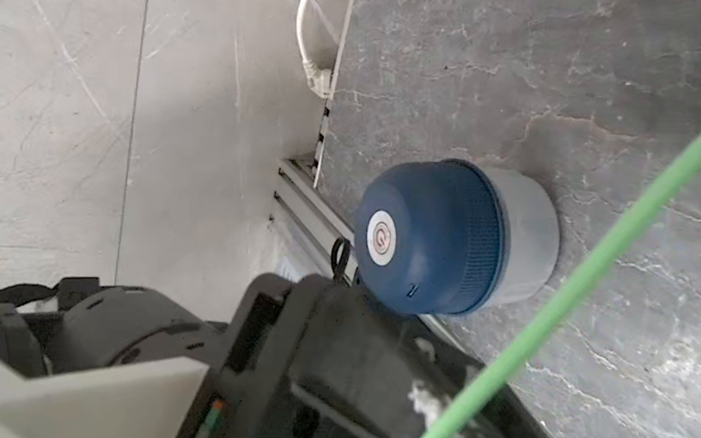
Q1. pixel (95, 108) vs the navy blue grinder @ (434, 233), which is further away
A1. Pixel (95, 108) is farther.

Q2. what depth is pixel (0, 34) at
No need to be exact.
A2. It's roughly 54 centimetres from the lens.

Q3. From where this photo was taken, how far away is pixel (593, 331)? No need to be exact.
A3. It's about 34 centimetres away.

Q4. Is pixel (681, 48) or is pixel (460, 163) the farther one from the camera?
A4. Pixel (460, 163), it's more distant.

Q5. Pixel (74, 58) is how far from the navy blue grinder @ (434, 233)? No need to be exact.
A5. Close to 43 centimetres.

Q6. Depth estimate for pixel (74, 58), please. No need to be exact.
A6. Maybe 58 centimetres.

Q7. Find the depth of pixel (659, 344). No need to be exact.
A7. Depth: 30 centimetres.

